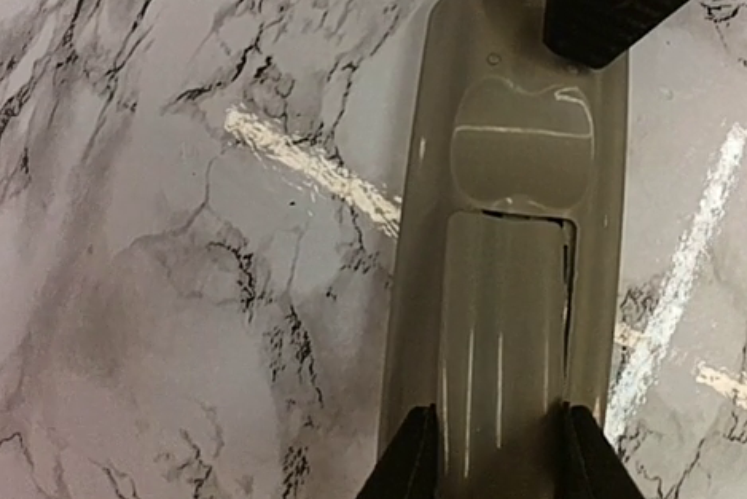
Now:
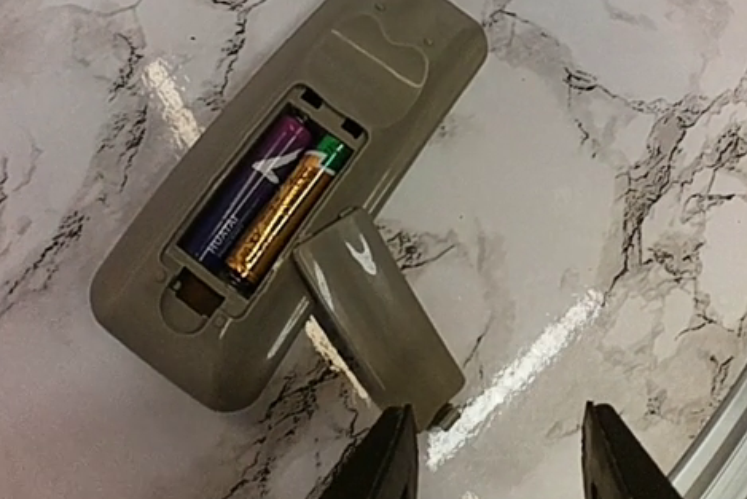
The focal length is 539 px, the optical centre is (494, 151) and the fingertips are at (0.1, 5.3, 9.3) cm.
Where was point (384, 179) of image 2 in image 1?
[611, 261]
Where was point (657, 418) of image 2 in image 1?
out of view
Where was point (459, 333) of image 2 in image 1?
[725, 356]
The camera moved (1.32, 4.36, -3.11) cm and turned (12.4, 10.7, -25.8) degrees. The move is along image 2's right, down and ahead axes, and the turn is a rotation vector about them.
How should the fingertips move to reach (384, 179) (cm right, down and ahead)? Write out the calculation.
Same point in image 1: (611, 261)
Lens distortion: small
Corrected for the turn = (611, 261) rotated by (-12.4, -10.7, 25.8) degrees = (427, 405)
Shift in y = 405 − 179 = 226 px
Pixels from centre = 405 − 151 = 254 px
Depth = (focal length × move down − pixels from centre × move ahead) / shift = (539 × 4.36 − 254 × (-3.11)) / 226 = (2350.04 − (-789.94)) / 226 = 3139.98 / 226 = 13.9 cm
Right of the camera = (x − centre x) × depth / focal length = (384 − 494) × 13.9 / 539 = -2.8 cm
Down from the camera = (y − centre y) × depth / focal length = (179 − 151) × 13.9 / 539 = 0.7 cm
Offset = (right, down, depth) − fingertips = (-2.8, 0.7, 13.9) − (0.1, 5.3, 9.3) = (-2.9, -4.6, 4.6) cm
Would the fingertips close on that exact spot? no
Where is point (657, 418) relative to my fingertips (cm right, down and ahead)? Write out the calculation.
Same point in image 1: out of view, so can't triangulate
Depth by eye ≈ 16.2 cm
Right of the camera ≈ 5.5 cm
Down from the camera ≈ 9.0 cm
Offset = (right, down, depth) − fingertips = (5.5, 9.0, 16.2) − (0.1, 5.3, 9.3) = (5.4, 3.7, 6.9) cm
Would the fingertips close on that exact spot? no
